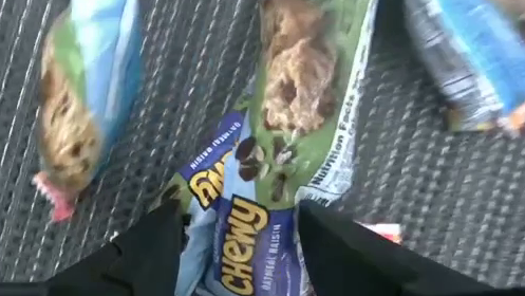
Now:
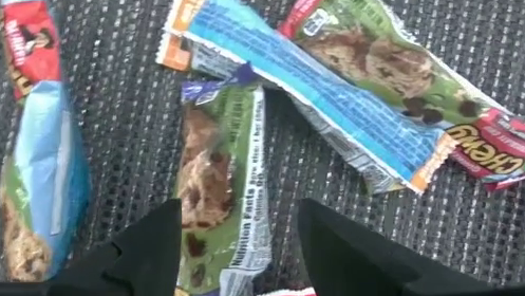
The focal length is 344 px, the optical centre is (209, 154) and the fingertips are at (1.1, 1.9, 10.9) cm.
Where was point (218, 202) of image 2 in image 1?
[315, 103]
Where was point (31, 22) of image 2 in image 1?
out of view
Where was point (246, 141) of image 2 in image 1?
[357, 33]
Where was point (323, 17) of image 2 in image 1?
out of view
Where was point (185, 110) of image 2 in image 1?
out of view
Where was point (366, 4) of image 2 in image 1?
out of view
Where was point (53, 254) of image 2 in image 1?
[104, 141]
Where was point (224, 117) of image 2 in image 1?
[333, 1]
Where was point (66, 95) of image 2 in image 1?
out of view
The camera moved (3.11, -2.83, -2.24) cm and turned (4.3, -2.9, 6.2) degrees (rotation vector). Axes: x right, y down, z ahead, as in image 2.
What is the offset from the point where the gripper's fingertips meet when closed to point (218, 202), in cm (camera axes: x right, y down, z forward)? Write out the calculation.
In image 1: (315, 103)
Lens distortion: small
Corrected for the turn = (315, 103) rotated by (-4.3, 2.9, -6.2) degrees = (328, 116)
Disparity in x = 328 - 218 = 110 px
Pixels from centre = 328 - 209 = 119 px
Depth = (focal length · move right - pixels from centre · move ahead) / disparity = (344 · 3.11 - 119 · (-2.24)) / 110 = (1069.84 - (-266.56)) / 110 = 1336.4 / 110 = 12.1 cm
Right of the camera = (x - centre x) · depth / focal length = (218 - 209) · 12.1 / 344 = 0.3 cm
Down from the camera = (y - centre y) · depth / focal length = (202 - 154) · 12.1 / 344 = 1.7 cm
From the fingertips = (right, down, depth) - fingertips = (0.3, 1.7, 12.1) - (1.1, 1.9, 10.9) = (-0.8, -0.2, 1.2) cm
Would closing now pinch that exact spot? maybe
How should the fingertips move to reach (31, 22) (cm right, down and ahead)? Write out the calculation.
In image 1: out of view, so can't triangulate
Depth by eye ≈ 12.0 cm
Right of the camera = (x - centre x) · depth / focal length = (31 - 209) · 12.0 / 344 = -6.2 cm
Down from the camera = (y - centre y) · depth / focal length = (22 - 154) · 12.0 / 344 = -4.6 cm
From the fingertips = (right, down, depth) - fingertips = (-6.2, -4.6, 12.0) - (1.1, 1.9, 10.9) = (-7.3, -6.5, 1.1) cm
Would closing now pinch that exact spot? no
